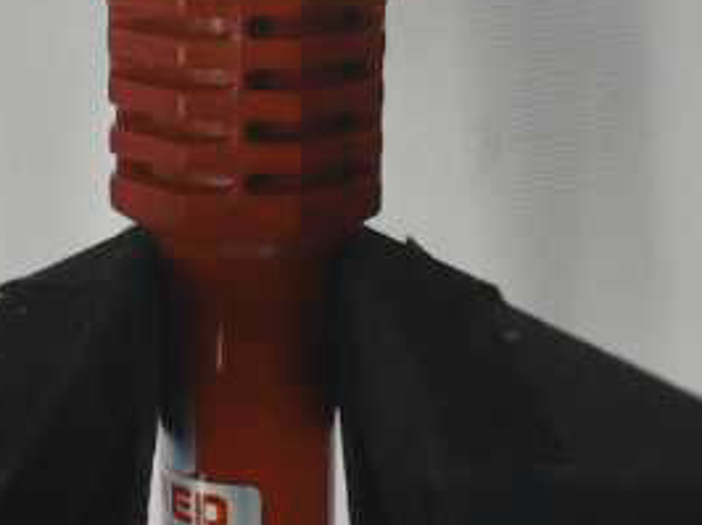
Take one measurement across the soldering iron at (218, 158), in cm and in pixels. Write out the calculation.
Real size ≈ 2.4 cm
Endpoints: (112, 158), (381, 158)
Apparent size = 381 − 112 = 269 px
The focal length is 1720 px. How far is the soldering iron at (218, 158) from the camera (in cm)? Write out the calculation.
Distance = focal length × real size ÷ apparent size = 1720 × 2.4 ÷ 269 = 15.3 cm
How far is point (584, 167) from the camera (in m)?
0.22
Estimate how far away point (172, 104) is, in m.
0.15
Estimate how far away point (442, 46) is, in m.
0.21
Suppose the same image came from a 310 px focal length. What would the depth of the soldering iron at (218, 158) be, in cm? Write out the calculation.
Distance = focal length × real size ÷ apparent size = 310 × 2.4 ÷ 269 = 2.8 cm
